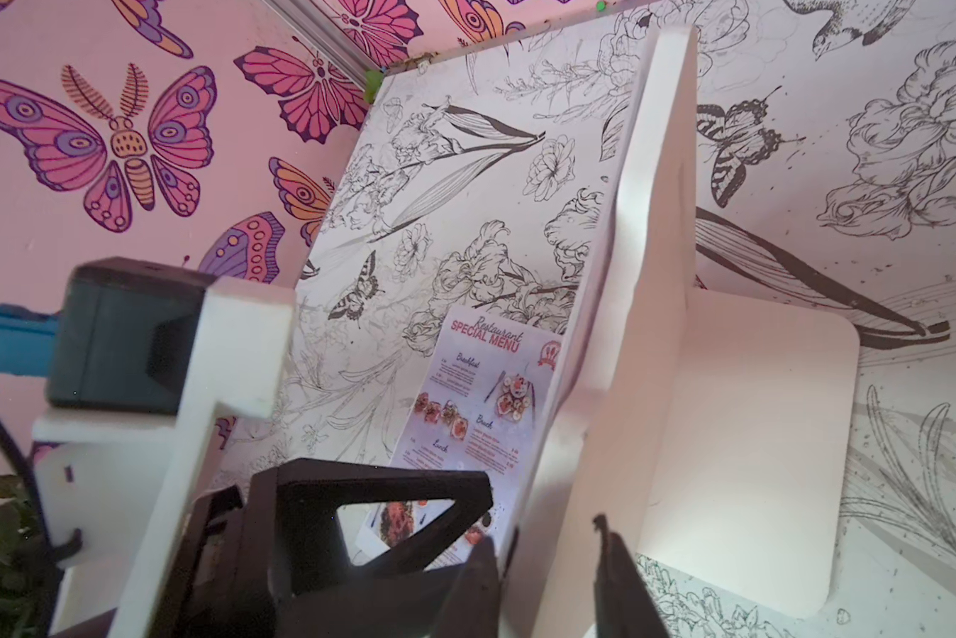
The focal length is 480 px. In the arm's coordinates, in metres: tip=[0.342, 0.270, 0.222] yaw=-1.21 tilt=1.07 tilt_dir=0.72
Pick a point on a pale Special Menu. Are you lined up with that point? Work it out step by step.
Pale Special Menu: pixel (487, 384)
Where the gripper would land, going straight down: (549, 565)
Gap right in the picture ≈ -0.187 m
Gap up in the picture ≈ 0.124 m
Picture right, in the arm's axes = (cos(yaw), sin(yaw)) = (cos(-1.21), sin(-1.21)) = (0.353, -0.936)
Picture up, in the arm's axes = (-sin(yaw), cos(yaw)) = (0.936, 0.353)
Move = gap right × picture right + gap up × picture up = -0.187 × (0.353, -0.936) + 0.124 × (0.936, 0.353) = (0.050, 0.219) m
Target = tip + move = (0.342, 0.270) + (0.050, 0.219) = (0.392, 0.489) m
Distance to move = √(0.050² + 0.219²) = 0.225 m
Lined up (within 0.02 m)? 0.225 ≥ 0.02, so no
